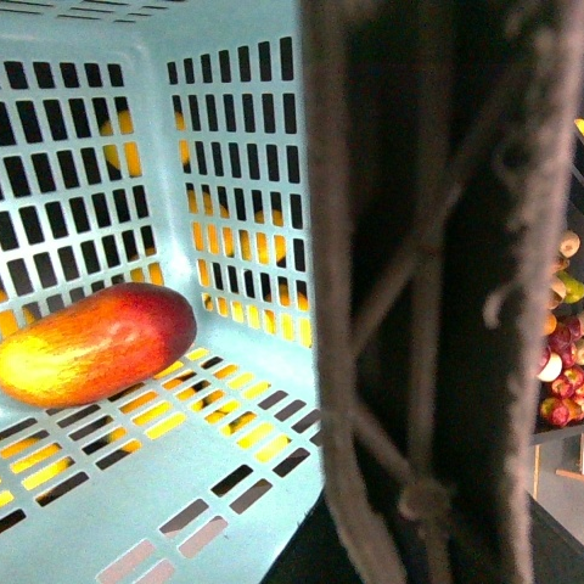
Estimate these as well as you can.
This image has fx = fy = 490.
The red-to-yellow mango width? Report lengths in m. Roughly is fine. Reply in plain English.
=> Best guess: 0.05 m.
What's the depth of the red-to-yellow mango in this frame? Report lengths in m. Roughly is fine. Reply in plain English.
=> Roughly 0.26 m.
